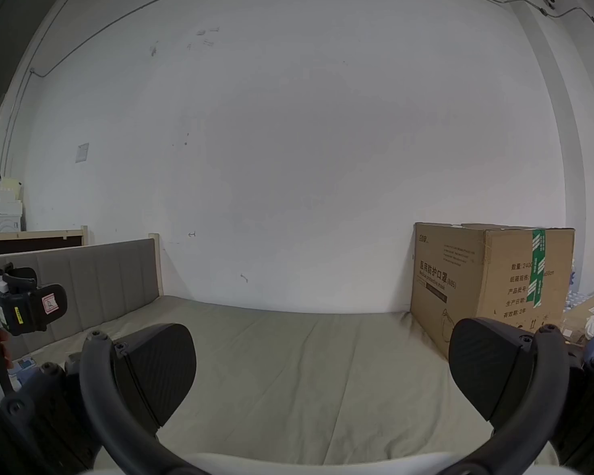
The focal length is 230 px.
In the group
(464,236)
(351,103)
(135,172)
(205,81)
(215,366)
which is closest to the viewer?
(464,236)

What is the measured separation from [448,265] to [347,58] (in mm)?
1251

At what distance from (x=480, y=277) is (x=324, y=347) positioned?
2.019 ft

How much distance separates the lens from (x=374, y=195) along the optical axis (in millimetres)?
1119

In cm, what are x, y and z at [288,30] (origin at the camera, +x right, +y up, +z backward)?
(-10.4, 132.8, -107.7)

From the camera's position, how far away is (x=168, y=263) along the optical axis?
1319mm

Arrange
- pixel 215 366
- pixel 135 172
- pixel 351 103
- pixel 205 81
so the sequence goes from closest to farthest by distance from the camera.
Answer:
pixel 215 366 → pixel 351 103 → pixel 205 81 → pixel 135 172

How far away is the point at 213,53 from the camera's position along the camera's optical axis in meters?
1.159

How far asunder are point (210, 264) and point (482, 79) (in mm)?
2120

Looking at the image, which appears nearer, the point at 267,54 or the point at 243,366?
the point at 243,366

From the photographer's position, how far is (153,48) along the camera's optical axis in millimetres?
1218

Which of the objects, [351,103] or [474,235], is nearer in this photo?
[474,235]

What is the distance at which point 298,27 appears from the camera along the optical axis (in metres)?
1.065

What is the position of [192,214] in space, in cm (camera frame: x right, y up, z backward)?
(-61.7, 12.0, -126.7)

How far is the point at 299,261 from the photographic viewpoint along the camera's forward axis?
120.7cm

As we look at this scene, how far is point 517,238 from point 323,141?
3.260 ft

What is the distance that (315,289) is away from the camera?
1209 millimetres

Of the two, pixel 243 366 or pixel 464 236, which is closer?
pixel 464 236

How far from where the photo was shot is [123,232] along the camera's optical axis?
1.361 meters

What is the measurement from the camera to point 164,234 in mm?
1307

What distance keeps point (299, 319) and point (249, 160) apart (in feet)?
2.866

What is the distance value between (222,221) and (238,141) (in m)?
0.452

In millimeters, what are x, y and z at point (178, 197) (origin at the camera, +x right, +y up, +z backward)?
(-726, 220, -1272)
